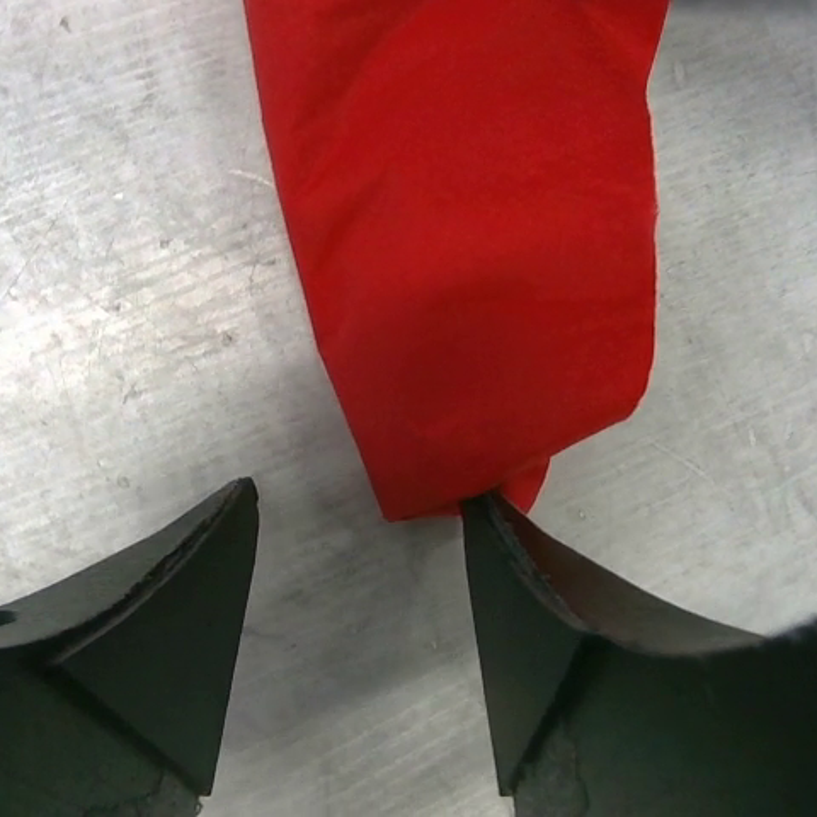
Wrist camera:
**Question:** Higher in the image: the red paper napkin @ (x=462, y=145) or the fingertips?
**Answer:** The red paper napkin @ (x=462, y=145).

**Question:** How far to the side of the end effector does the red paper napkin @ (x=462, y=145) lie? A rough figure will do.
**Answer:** Right by 2 centimetres.

